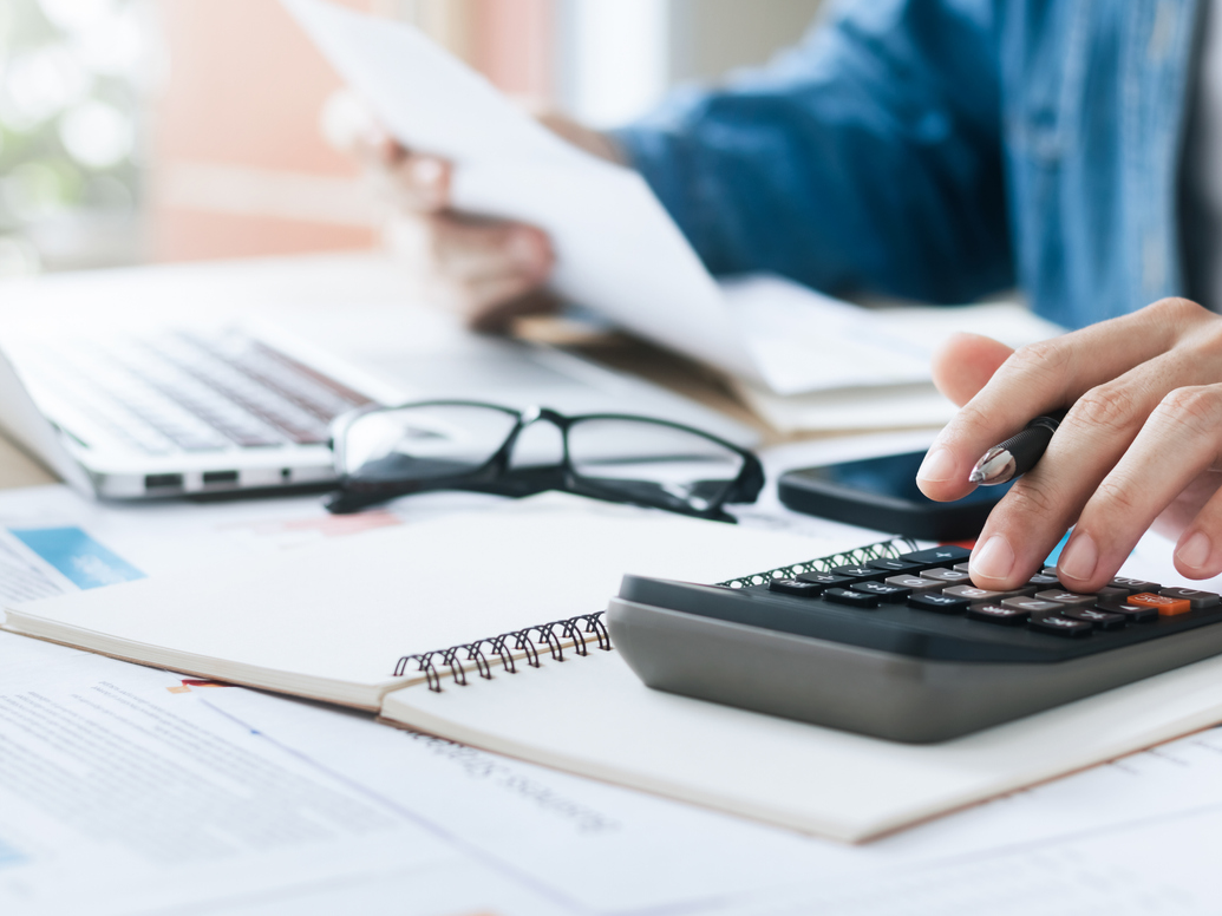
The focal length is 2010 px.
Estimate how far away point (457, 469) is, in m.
0.65
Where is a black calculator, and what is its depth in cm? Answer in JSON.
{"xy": [909, 645], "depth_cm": 43.5}
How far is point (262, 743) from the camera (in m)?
0.46
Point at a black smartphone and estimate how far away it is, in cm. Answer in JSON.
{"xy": [886, 497], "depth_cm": 61.3}
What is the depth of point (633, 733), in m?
0.45
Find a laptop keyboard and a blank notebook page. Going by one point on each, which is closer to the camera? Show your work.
Laptop keyboard: at (187, 391), depth: about 73.3 cm
Blank notebook page: at (841, 763), depth: about 43.6 cm
Depths: 43.6 < 73.3
Answer: blank notebook page
